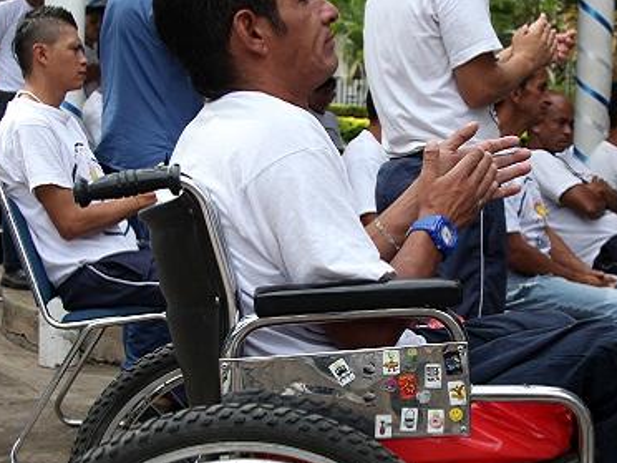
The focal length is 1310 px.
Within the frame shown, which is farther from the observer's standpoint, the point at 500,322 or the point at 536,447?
the point at 500,322

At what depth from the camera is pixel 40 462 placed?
4.71 meters

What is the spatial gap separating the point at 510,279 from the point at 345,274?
102 inches

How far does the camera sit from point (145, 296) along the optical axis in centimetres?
440

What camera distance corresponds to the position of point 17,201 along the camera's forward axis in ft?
14.9

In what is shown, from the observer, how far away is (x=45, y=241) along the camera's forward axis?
452cm

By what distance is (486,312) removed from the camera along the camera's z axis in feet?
11.9

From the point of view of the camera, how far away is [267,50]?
263 cm

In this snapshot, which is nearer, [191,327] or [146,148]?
[191,327]

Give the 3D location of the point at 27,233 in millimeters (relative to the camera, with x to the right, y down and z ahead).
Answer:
(-944, 6, 4455)

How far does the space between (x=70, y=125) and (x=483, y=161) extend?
7.68 ft

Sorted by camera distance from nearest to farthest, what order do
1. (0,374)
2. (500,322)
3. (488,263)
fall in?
(500,322)
(488,263)
(0,374)

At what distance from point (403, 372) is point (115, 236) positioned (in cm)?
243

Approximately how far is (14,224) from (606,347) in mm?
2363

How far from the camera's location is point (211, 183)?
2.51 m

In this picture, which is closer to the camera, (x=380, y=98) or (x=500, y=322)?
(x=500, y=322)

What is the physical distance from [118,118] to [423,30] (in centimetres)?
144

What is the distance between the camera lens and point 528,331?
2.89 m

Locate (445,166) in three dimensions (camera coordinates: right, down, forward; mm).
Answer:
(290, -137, 2765)

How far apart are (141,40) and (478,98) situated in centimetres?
150

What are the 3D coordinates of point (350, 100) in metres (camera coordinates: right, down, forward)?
(1.05, -3.24, 32.33)

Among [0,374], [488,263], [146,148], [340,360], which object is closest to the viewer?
[340,360]

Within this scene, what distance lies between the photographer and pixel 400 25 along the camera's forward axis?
3.86 m
